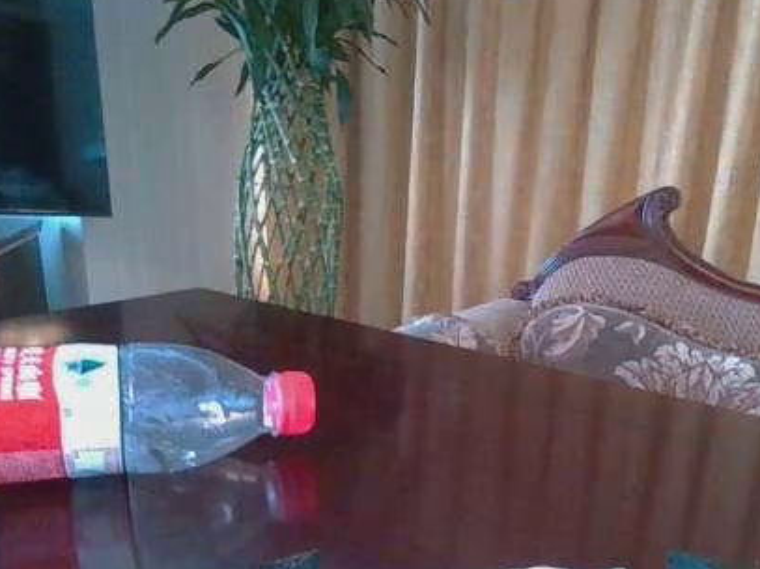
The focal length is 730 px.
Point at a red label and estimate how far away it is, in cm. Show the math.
Position in the image: (14, 402)
Opposite edges: (10, 347), (22, 479)
Apparent size = sqrt((22 - 10)^2 + (479 - 347)^2) = 133 px
Real size ≈ 5.8 cm
Distance = focal length * real size / apparent size = 730 * 5.8 / 133 = 31.8 cm
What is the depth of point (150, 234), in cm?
256.1
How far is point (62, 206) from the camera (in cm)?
211.7
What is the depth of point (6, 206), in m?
2.059
